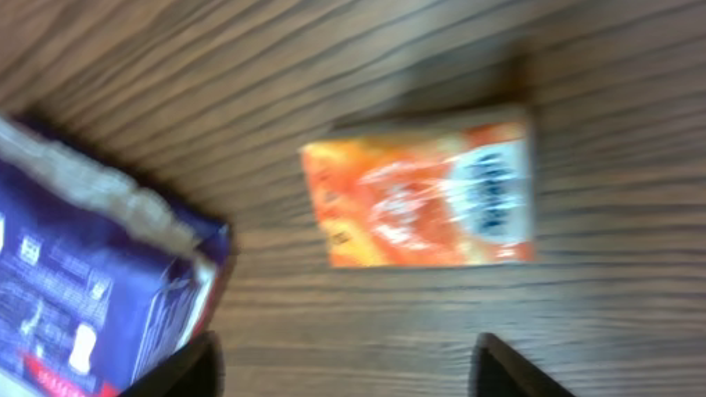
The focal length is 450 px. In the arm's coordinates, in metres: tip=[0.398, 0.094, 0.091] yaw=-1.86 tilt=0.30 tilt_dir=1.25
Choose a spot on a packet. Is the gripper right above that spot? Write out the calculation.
Packet: at (78, 269)
Going straight down, the gripper lands at: (404, 214)
Gap right in the image ≈ -0.128 m
Gap up in the image ≈ -0.032 m
Image right, in the arm's axes = (cos(yaw), sin(yaw)) = (cos(-1.86), sin(-1.86)) = (-0.285, -0.958)
Image up, in the arm's axes = (-sin(yaw), cos(yaw)) = (0.958, -0.285)
Move = gap right × image right + gap up × image up = -0.128 × (-0.285, -0.958) + (-0.032) × (0.958, -0.285) = (0.006, 0.132) m
Target = tip + move = (0.398, 0.094) + (0.006, 0.132) = (0.404, 0.226) m
Distance to move = √(0.006² + 0.132²) = 0.132 m
Lined up (within 0.02 m)? 0.132 ≥ 0.02, so no
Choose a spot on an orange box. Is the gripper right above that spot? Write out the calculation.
Orange box: at (420, 188)
Going straight down, the gripper lands at: (404, 214)
Gap right in the image ≈ 0.004 m
Gap up in the image ≈ 0.011 m
Image right, in the arm's axes = (cos(yaw), sin(yaw)) = (cos(-1.86), sin(-1.86)) = (-0.285, -0.958)
Image up, in the arm's axes = (-sin(yaw), cos(yaw)) = (0.958, -0.285)
Move = gap right × image right + gap up × image up = 0.004 × (-0.285, -0.958) + 0.011 × (0.958, -0.285) = (0.009, -0.007) m
Target = tip + move = (0.398, 0.094) + (0.009, -0.007) = (0.407, 0.087) m
Distance to move = √(0.009² + (-0.007)²) = 0.011 m
Lined up (within 0.02 m)? 0.011 < 0.02, so yes
